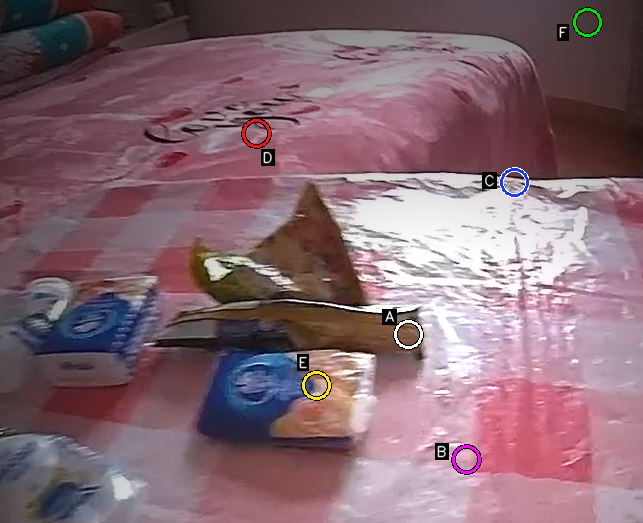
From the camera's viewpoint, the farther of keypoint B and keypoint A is keypoint A.
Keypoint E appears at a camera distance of 0.255 m.
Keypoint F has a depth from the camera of 2.097 m.
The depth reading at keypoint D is 0.880 m.
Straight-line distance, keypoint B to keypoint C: 0.280 m.
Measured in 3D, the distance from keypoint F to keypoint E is 2.415 m.
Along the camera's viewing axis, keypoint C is 0.453 m out.
